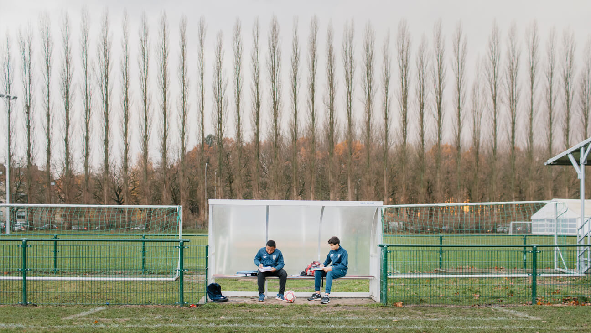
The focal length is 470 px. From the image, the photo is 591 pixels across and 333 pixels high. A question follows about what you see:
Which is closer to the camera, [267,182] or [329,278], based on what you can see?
[329,278]

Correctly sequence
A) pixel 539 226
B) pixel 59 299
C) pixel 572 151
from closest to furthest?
pixel 59 299, pixel 572 151, pixel 539 226

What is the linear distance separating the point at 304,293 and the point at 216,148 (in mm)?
28956

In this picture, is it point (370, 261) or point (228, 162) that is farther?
point (228, 162)

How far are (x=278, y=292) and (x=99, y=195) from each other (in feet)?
110

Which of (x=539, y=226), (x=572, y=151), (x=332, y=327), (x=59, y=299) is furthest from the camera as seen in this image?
(x=539, y=226)

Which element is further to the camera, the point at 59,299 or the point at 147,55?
the point at 147,55

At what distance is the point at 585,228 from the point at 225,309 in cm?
2531

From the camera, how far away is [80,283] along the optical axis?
10383 millimetres

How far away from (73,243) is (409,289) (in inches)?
494

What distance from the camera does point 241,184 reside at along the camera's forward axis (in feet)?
119

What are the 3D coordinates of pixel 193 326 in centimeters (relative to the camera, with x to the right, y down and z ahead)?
(-147, 230, 678)

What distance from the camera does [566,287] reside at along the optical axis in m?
10.5

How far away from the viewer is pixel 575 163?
13484 millimetres

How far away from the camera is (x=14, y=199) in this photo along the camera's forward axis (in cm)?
4128

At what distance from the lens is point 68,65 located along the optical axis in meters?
35.1

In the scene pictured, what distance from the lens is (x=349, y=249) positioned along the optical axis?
10.4m

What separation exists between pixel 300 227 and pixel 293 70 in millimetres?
26969

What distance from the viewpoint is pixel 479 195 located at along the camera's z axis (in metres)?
38.4

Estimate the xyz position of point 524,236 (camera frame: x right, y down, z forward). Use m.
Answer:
(6.75, 2.08, 13.89)

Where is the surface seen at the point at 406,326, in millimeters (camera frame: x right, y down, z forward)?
(1612, 2317, 6805)

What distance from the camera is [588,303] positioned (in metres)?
8.69

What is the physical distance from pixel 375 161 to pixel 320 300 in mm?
29221
